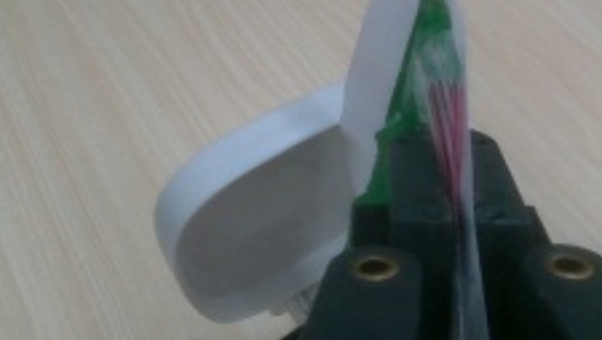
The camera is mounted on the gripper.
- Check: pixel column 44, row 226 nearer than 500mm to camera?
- yes
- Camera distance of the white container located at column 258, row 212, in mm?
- 146mm
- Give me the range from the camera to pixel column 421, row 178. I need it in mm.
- 89mm
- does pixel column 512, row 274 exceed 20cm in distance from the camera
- no
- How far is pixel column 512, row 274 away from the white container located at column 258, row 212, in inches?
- 3.3in
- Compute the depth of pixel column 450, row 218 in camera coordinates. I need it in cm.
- 8.0cm
